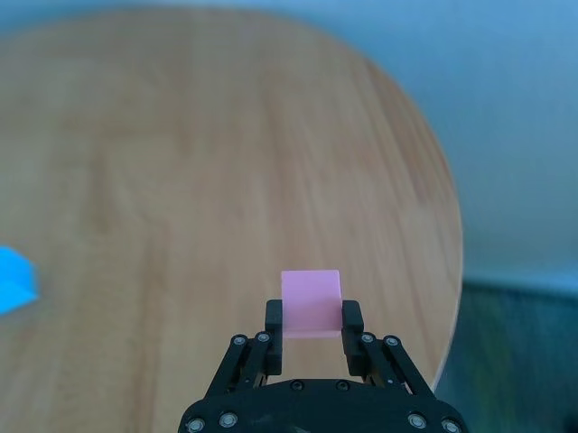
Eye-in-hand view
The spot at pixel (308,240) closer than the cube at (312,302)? No.
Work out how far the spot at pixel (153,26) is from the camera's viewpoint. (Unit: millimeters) About 434mm.
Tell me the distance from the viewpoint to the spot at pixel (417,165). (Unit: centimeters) About 30.2cm.
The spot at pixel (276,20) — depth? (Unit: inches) About 17.0in.
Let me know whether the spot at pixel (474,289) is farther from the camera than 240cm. No.
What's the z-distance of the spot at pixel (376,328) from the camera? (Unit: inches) About 9.0in.
